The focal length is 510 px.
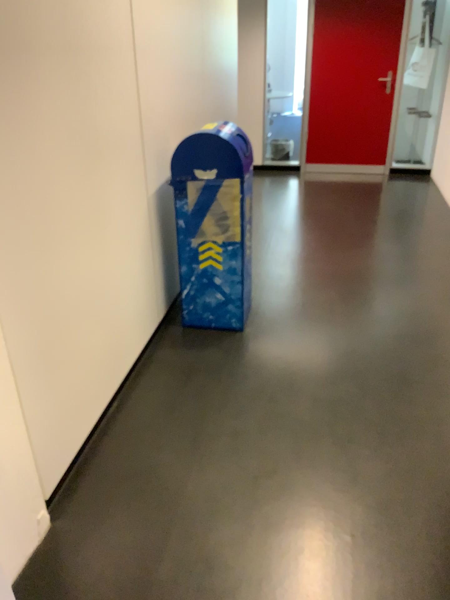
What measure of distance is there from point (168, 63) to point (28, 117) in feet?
4.53

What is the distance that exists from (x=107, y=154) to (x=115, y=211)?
231 mm

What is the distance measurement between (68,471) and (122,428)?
33cm

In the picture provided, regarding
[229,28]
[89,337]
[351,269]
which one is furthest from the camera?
[229,28]

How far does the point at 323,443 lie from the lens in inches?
81.8

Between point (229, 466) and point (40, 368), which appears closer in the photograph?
point (40, 368)

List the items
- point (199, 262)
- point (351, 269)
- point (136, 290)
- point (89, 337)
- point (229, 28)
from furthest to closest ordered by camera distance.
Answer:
point (229, 28) → point (351, 269) → point (199, 262) → point (136, 290) → point (89, 337)

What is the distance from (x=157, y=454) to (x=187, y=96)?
2.04m

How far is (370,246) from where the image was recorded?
4012 millimetres

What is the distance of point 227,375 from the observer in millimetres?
2518

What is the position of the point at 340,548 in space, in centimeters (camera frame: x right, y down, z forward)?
(38, 83, 165)

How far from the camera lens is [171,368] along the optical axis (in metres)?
2.58

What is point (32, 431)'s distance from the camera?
1.61m

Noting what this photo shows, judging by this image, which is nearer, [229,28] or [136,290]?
[136,290]

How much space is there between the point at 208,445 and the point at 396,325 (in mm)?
1405

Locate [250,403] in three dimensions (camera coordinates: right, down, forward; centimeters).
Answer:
(12, 50, 231)

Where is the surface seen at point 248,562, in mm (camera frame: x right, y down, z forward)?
(77, 854, 1604)

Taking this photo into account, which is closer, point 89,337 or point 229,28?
point 89,337

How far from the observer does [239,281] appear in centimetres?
276

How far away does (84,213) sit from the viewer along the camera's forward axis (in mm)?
1831

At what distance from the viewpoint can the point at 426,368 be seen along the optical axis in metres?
2.53

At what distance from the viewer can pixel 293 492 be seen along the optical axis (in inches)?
72.9

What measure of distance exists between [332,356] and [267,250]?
4.86 feet
